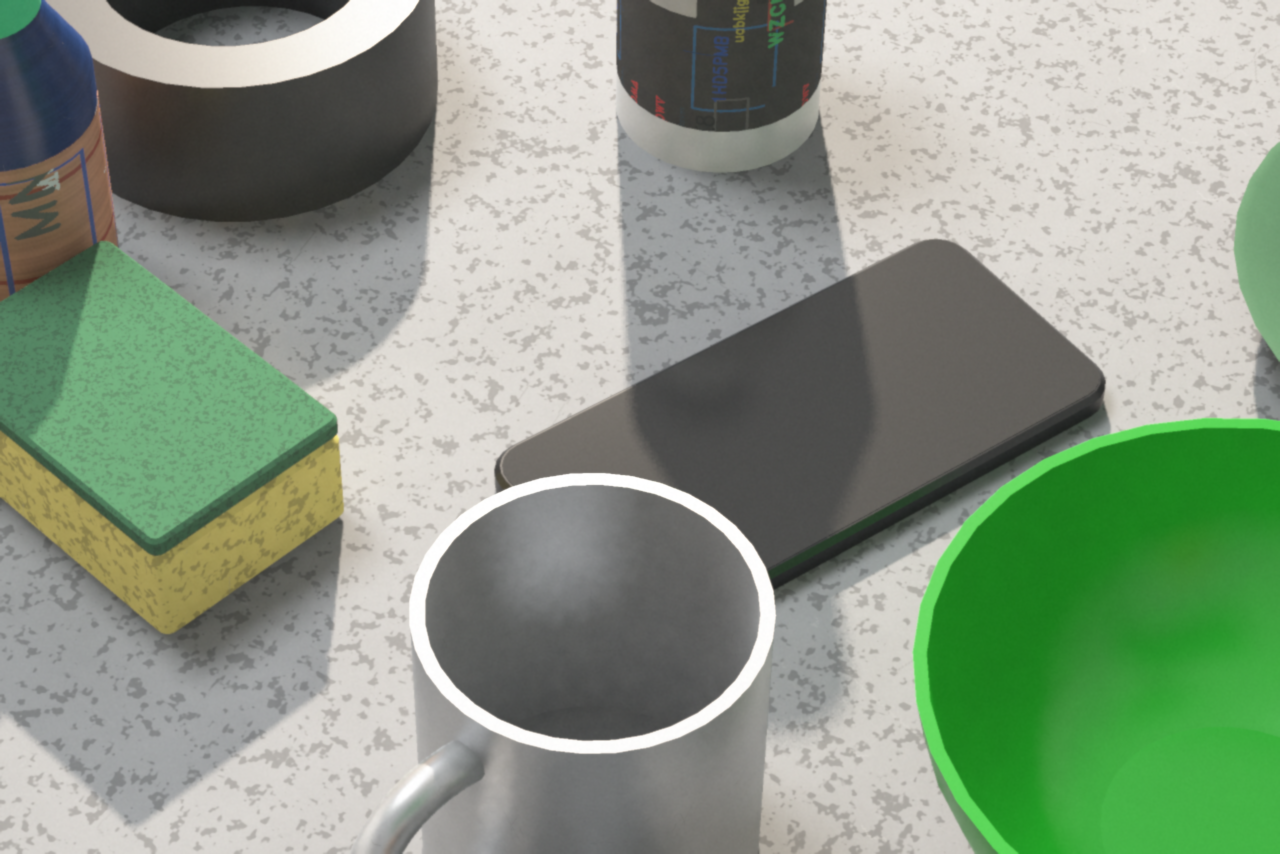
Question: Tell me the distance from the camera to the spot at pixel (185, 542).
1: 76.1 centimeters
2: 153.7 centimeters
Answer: 1: 76.1 centimeters

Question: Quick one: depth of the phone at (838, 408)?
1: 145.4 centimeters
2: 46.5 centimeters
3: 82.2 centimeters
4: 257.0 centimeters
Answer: 3: 82.2 centimeters

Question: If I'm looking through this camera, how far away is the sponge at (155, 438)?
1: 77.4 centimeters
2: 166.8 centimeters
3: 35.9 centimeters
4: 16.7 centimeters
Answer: 1: 77.4 centimeters

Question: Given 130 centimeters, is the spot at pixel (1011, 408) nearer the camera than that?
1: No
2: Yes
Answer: 2: Yes

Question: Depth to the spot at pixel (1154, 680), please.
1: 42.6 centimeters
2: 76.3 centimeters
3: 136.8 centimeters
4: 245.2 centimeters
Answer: 2: 76.3 centimeters

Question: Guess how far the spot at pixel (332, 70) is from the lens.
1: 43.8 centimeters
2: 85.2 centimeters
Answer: 2: 85.2 centimeters

